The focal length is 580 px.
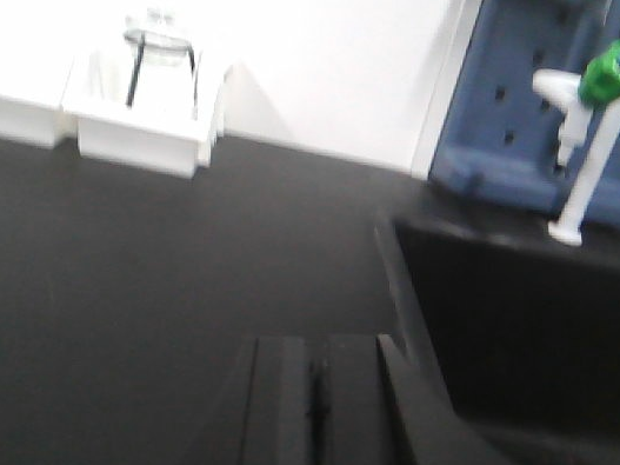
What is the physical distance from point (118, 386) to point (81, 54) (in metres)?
0.404

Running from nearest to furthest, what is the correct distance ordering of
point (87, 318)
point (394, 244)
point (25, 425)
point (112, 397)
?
point (25, 425) < point (112, 397) < point (87, 318) < point (394, 244)

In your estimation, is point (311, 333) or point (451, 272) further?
point (451, 272)

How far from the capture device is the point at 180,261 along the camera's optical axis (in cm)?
49.7

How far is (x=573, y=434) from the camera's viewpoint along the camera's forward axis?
2.844ft

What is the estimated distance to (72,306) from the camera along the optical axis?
1.355ft

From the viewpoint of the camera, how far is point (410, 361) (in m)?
0.447

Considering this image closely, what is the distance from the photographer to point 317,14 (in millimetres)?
791

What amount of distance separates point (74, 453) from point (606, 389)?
76.2 centimetres

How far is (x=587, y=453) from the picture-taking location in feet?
2.791

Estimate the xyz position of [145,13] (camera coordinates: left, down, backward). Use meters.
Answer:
(0.180, -0.239, -0.636)

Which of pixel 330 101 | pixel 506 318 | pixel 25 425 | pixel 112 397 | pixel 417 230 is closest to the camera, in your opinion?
pixel 25 425

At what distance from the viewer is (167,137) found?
64.3 centimetres

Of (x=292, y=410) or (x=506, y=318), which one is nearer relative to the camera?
(x=292, y=410)

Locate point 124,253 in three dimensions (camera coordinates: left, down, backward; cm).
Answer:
(15.4, 1.8, -48.5)

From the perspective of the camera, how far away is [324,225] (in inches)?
24.87

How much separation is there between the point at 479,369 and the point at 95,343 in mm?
581

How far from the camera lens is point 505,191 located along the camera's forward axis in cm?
80.3

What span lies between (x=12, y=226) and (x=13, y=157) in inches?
5.76

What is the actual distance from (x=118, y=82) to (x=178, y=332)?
1.356 feet

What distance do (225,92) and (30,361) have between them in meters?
0.548

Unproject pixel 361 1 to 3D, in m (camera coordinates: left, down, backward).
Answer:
(-0.070, -0.312, -0.784)

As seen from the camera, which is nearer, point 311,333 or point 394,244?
point 311,333
